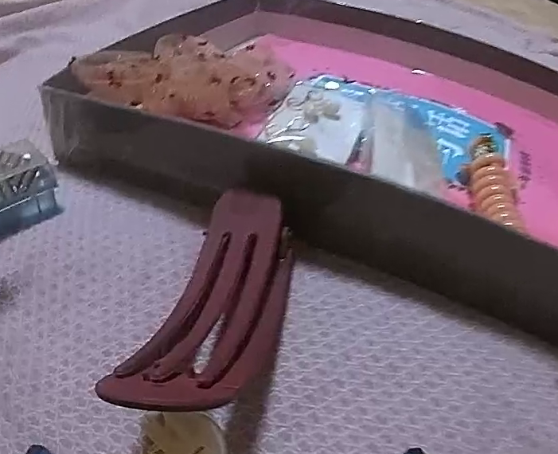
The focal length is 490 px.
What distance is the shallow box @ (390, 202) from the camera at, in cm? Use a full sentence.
The shallow box @ (390, 202) lies at roughly 15.3 cm from the camera.
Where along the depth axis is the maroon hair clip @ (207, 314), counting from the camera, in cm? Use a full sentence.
In this image, the depth of the maroon hair clip @ (207, 314) is roughly 13.2 cm.
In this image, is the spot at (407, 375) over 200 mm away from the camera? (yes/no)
No.
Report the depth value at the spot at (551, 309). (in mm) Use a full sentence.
The distance from the camera to the spot at (551, 309) is 145 mm.
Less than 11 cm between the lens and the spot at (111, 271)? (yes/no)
No.
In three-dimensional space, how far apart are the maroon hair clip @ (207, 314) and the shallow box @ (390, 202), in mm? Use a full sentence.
The shallow box @ (390, 202) lies at a distance from the maroon hair clip @ (207, 314) of about 67 mm.
